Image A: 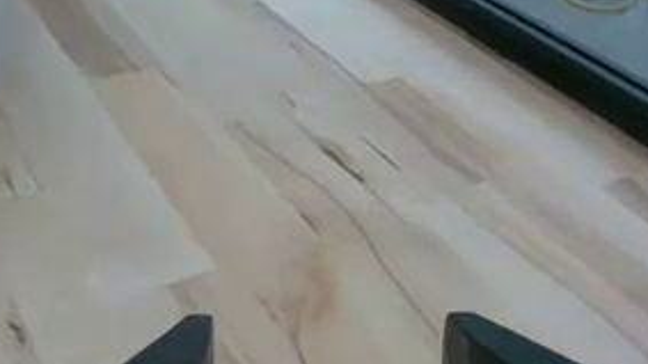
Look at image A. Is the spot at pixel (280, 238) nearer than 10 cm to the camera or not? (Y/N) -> N
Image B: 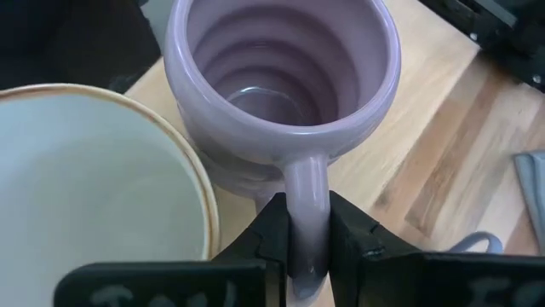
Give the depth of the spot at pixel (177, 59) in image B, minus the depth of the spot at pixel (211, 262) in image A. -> -18.9 cm
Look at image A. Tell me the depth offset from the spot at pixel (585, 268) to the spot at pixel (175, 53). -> 10.1 cm
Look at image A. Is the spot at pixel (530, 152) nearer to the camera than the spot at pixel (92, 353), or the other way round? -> The spot at pixel (92, 353)
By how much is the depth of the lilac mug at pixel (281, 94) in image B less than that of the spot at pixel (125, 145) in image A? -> 15.0 cm
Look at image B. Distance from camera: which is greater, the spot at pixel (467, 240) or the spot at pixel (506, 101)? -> The spot at pixel (506, 101)
